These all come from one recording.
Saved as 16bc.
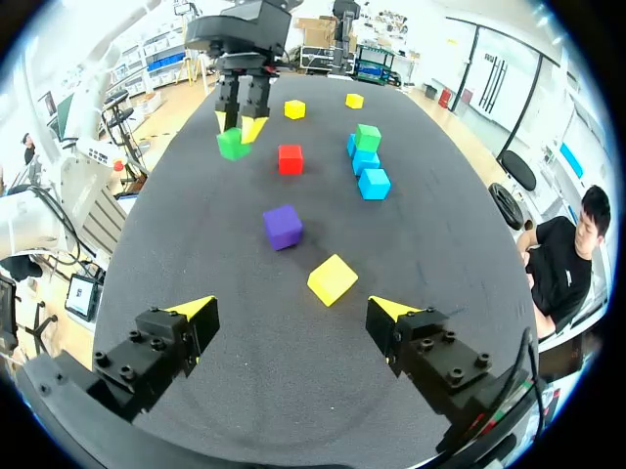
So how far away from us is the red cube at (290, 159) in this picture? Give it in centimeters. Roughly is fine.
25 centimetres.

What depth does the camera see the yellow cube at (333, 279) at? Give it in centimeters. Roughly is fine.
16 centimetres.

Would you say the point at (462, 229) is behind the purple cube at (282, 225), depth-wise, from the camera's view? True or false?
True.

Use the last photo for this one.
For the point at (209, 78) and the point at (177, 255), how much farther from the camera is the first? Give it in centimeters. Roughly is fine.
253 centimetres.

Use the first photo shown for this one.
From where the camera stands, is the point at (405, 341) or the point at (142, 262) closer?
The point at (405, 341).

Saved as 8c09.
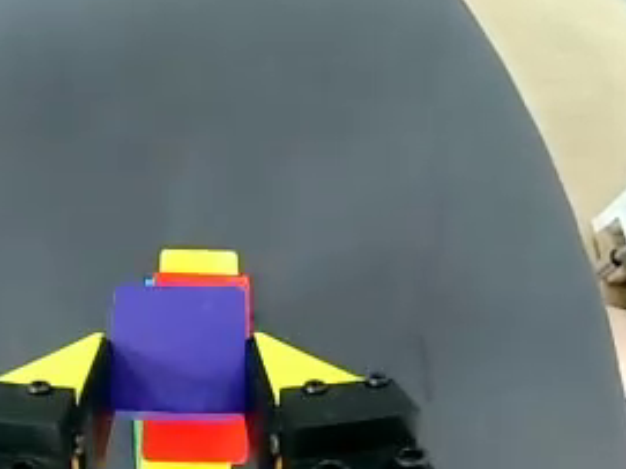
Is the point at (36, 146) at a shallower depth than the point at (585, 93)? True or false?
True.

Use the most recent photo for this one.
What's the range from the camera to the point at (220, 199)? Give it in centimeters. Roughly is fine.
30 centimetres.

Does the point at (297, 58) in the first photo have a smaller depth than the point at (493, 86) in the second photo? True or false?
False.

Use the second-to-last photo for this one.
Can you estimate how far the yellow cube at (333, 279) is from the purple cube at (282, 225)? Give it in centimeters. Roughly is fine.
7 centimetres.

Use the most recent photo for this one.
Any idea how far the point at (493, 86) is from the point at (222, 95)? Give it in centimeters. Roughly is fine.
26 centimetres.

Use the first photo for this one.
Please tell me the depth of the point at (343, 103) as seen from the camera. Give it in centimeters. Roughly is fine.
44 centimetres.

